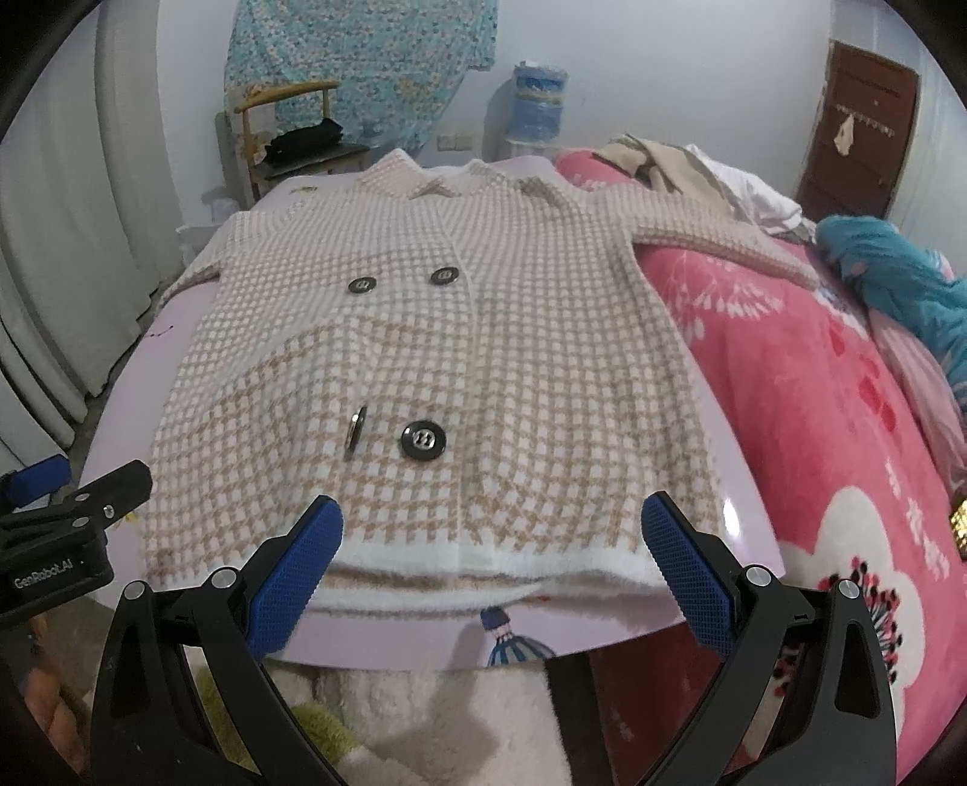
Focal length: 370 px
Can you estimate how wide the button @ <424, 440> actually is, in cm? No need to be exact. 3 cm.
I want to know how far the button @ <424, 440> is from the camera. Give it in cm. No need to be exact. 21 cm.
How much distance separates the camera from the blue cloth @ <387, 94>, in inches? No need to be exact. 49 in.
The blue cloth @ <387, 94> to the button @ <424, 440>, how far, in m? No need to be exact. 1.81 m.
